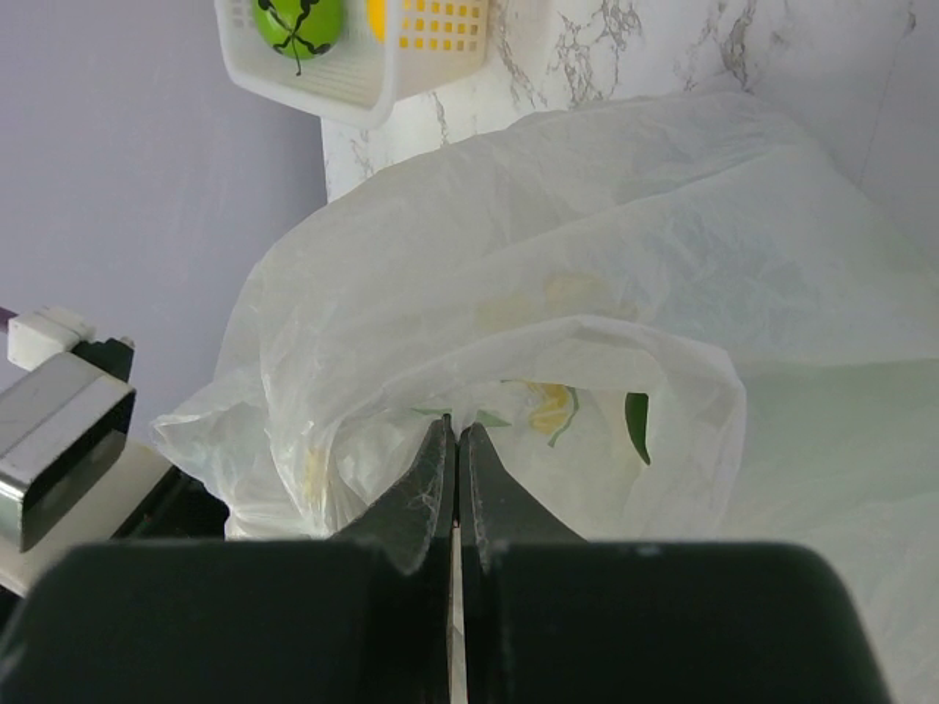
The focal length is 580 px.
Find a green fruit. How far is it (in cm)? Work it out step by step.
Pixel: (301, 28)
Endpoints: (258, 30), (341, 30)
Span in the image = 341 - 258 = 83 px
Actual span ≈ 7.6 cm
Depth = focal length · actual span / span in the image = 580 · 7.6 / 83 = 53.1 cm
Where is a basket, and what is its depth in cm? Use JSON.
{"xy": [354, 84], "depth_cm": 45.7}
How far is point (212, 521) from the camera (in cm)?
20.0
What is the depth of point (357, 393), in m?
0.14
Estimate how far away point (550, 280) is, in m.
0.18
